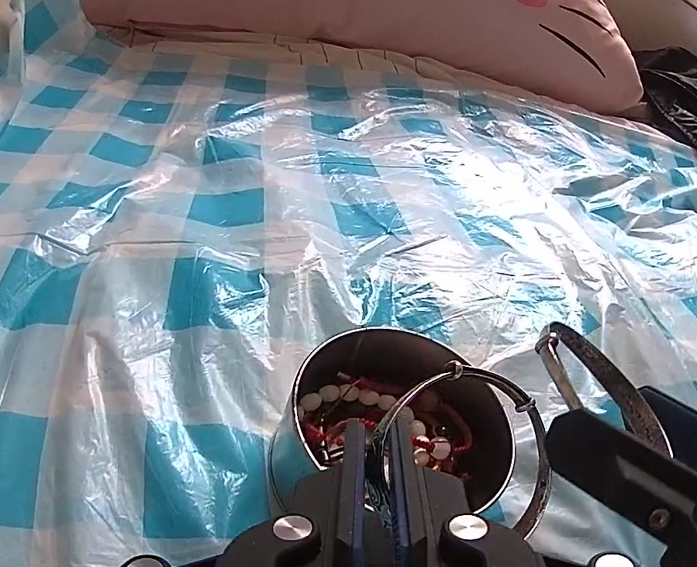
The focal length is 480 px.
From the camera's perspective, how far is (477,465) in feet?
0.64

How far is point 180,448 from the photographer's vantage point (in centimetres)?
18.7

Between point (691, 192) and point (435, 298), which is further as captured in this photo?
point (691, 192)

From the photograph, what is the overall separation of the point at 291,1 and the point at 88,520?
0.77 metres

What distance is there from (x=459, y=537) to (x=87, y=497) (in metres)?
0.16

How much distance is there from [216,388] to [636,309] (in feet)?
0.96

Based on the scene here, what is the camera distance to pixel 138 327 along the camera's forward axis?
229 millimetres

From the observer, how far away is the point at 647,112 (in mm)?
820

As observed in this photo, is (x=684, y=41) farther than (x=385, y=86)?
Yes

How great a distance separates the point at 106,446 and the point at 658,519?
198 mm

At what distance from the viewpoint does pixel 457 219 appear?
0.41 m

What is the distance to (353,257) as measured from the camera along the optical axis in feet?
1.07

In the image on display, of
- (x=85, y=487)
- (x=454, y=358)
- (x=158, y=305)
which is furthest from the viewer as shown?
(x=158, y=305)

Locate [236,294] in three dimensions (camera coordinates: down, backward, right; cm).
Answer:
(0.6, -26.6, -6.3)

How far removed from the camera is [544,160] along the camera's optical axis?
1.950 feet

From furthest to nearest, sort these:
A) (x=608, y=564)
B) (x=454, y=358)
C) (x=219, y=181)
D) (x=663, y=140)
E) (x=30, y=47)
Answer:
(x=663, y=140)
(x=30, y=47)
(x=219, y=181)
(x=454, y=358)
(x=608, y=564)

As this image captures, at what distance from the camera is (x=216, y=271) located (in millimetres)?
275

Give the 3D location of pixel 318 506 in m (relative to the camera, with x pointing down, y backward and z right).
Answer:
(0.043, -0.086, -0.006)

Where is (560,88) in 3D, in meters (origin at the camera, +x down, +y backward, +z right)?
(-0.370, -0.776, 0.388)

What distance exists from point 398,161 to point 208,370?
0.34 metres

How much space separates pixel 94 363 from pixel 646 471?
0.733 feet

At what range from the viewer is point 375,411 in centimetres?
21.5

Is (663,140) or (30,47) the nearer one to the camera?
(30,47)
